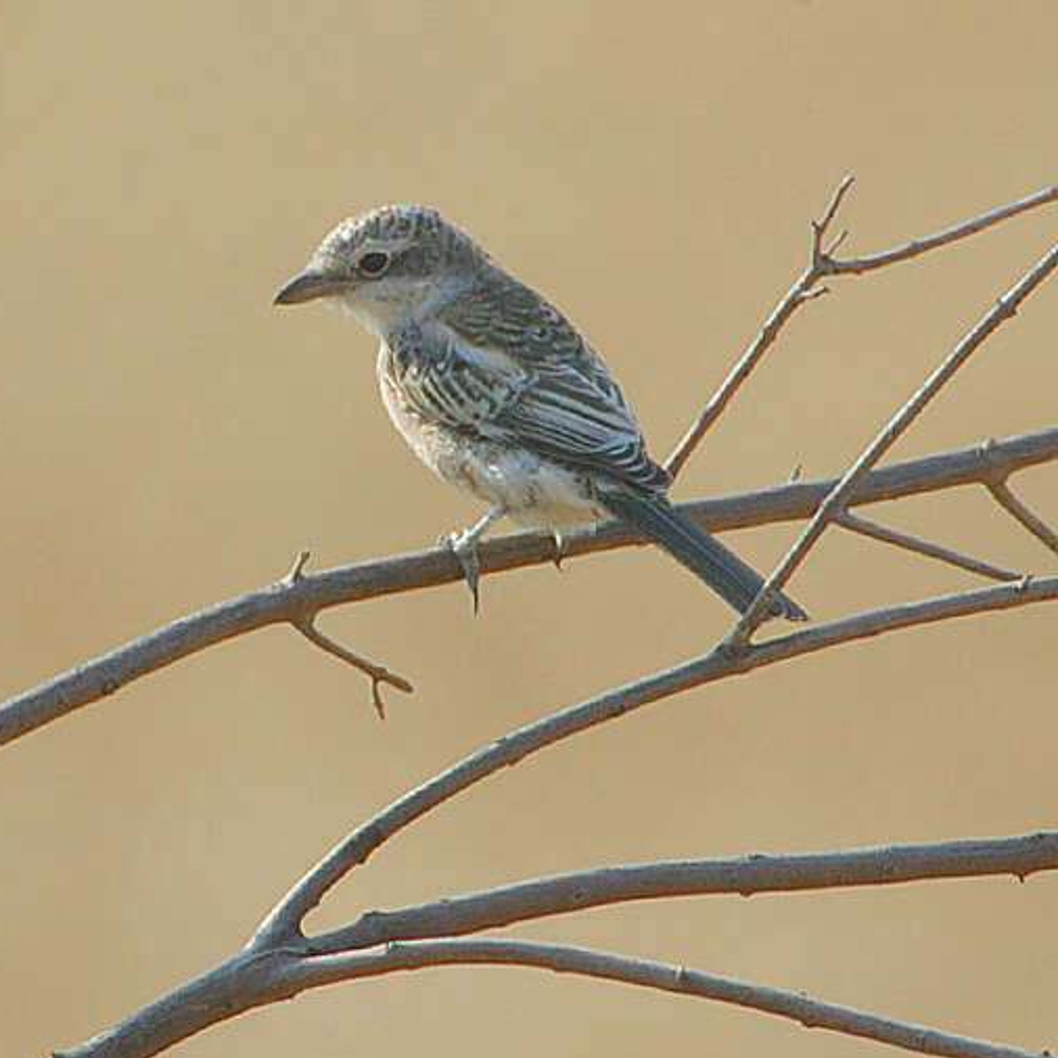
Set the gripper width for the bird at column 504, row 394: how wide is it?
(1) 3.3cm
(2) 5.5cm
(2) 5.5cm

